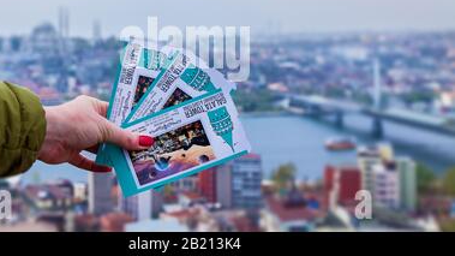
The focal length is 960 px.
Can you tell how far the ticket seen at (181, 142) is from the camera? Use meters. Leave out the unit.
Answer: 1.073
quick q: the spot at pixel (67, 113) under 0.4 m from the cam?
Answer: no
Report the point-to-point distance between the ticket seen at (181, 142) and the spot at pixel (144, 156). Use meters. Leave out the unit.
Answer: 0.045
If you stretched a string from the spot at pixel (67, 113) straight to the spot at pixel (179, 77), how long would it be? Use meters. Leave out the unit.
Answer: 0.149
Where along the depth axis is the spot at pixel (141, 97), counting from the camera? Use meters. Leave out the unit.
Answer: 1.081
Tell me the distance between the camera and the spot at pixel (179, 77). Use meters. Leave out the unit.
Answer: 1.091
